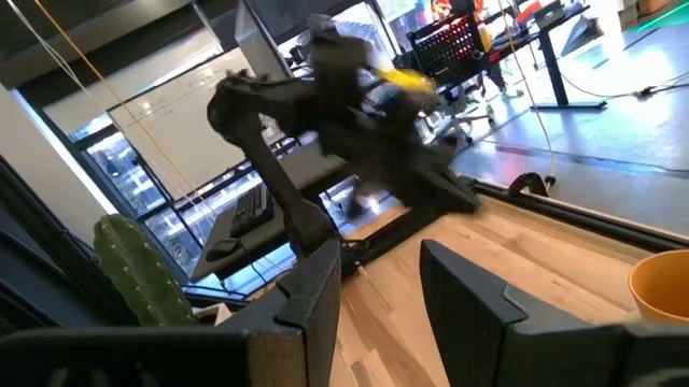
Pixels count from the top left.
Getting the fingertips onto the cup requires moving 10.5 inches to the right, 4.9 inches down and 6.7 inches forward.
